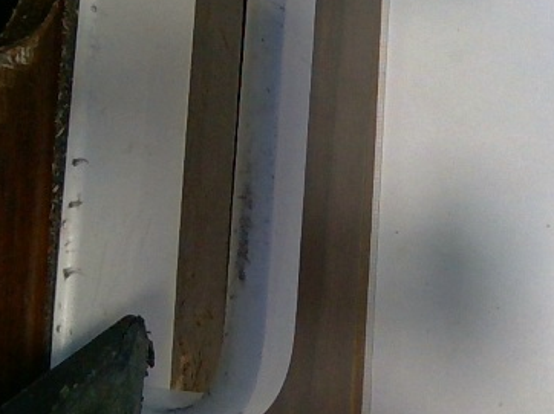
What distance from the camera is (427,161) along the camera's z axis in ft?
0.828

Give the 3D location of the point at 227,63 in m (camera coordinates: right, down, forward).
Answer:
(-0.010, -0.030, 0.133)

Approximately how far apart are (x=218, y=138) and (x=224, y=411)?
5.8 cm

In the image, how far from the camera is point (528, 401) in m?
0.230

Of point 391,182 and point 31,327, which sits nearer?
point 31,327

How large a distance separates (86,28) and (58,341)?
1.98 inches

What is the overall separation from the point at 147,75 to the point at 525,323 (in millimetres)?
184

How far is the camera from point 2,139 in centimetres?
9.5

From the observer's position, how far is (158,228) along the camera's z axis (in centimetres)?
11.6

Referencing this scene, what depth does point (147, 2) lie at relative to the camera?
112 millimetres

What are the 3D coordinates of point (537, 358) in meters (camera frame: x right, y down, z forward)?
(0.103, 0.060, 0.229)

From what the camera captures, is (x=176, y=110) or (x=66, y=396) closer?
(x=66, y=396)

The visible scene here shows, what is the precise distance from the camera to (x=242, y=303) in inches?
3.73

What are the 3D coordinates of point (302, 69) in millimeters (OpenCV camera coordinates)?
(4, -23, 102)

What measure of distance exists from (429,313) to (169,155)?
6.52 inches

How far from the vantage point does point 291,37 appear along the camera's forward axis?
0.098 m

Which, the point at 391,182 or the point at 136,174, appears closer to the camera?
the point at 136,174

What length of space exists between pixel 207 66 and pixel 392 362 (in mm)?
172

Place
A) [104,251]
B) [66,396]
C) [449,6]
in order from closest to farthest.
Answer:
[66,396] → [104,251] → [449,6]

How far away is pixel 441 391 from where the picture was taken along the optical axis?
246 millimetres

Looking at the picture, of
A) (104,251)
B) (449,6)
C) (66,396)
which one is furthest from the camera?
(449,6)

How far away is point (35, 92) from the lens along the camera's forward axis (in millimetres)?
99
